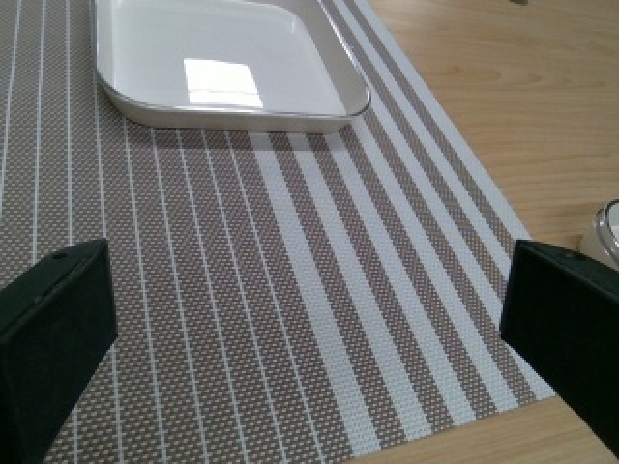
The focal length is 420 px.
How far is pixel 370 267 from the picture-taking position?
19.8 centimetres

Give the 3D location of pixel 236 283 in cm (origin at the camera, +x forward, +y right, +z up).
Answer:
(17.0, -3.0, -2.1)

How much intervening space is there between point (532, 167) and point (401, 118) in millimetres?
97

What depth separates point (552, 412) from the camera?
18.7 centimetres

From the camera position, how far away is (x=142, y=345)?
0.471 ft

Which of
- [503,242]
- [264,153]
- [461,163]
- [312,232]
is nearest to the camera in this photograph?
[312,232]

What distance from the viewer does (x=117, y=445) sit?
124mm

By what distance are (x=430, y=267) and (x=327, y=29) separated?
7.18 inches

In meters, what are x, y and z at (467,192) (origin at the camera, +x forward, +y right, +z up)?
(0.256, 0.092, 0.023)

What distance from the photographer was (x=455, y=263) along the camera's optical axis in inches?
8.59

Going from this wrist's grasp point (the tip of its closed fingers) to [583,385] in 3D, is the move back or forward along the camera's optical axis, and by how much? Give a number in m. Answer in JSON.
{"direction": "back", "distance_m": 0.037}

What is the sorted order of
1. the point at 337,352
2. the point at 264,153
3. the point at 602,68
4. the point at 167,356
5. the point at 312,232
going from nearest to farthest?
the point at 167,356 → the point at 337,352 → the point at 312,232 → the point at 264,153 → the point at 602,68

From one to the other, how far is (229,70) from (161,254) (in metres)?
0.136

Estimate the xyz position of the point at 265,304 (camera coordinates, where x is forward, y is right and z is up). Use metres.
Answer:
(0.169, -0.018, -0.029)

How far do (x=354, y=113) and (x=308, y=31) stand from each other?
4.03 inches

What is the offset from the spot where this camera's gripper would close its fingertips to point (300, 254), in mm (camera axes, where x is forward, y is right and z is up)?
(76, -3, -2)

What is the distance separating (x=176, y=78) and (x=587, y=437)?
0.261 metres

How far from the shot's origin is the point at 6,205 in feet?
0.508

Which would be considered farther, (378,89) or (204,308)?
(378,89)

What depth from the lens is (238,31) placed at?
0.277m

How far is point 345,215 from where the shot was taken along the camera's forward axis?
212mm

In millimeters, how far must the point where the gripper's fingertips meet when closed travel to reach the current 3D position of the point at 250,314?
61

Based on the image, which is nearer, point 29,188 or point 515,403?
point 29,188

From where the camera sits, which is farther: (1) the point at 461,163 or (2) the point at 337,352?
(1) the point at 461,163

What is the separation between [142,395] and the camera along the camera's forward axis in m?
0.135

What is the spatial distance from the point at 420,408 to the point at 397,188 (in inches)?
4.59

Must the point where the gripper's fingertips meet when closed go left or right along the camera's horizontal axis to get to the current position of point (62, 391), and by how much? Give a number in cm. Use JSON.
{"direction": "left", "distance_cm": 4.0}
